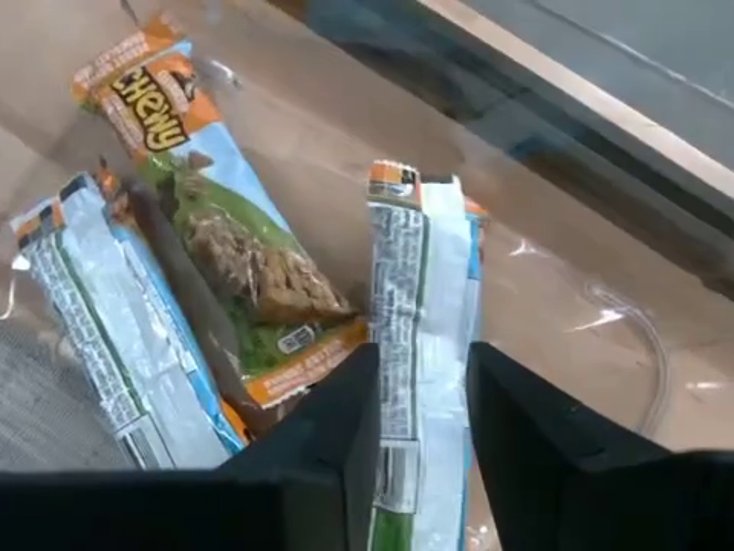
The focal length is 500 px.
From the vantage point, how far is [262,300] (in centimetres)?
14.3

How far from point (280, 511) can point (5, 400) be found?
0.539 ft

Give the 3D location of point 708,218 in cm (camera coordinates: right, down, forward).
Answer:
(11.8, -2.0, 16.8)

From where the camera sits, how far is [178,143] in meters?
0.15

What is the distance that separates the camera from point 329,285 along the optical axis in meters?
0.15

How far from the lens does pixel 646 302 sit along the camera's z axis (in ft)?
0.56

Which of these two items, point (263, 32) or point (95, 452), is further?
point (263, 32)

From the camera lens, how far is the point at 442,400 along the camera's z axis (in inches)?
5.50

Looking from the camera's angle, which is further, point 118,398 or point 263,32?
point 263,32

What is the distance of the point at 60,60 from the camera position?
0.18 m

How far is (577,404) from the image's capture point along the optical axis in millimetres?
74

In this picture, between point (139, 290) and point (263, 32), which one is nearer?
point (139, 290)

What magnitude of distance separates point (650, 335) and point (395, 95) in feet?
0.41

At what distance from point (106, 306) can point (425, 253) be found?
0.308ft

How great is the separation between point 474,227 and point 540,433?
0.311ft

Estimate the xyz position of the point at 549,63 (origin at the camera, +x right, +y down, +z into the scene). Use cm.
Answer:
(6.5, -7.6, 17.5)

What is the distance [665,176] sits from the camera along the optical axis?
169 mm
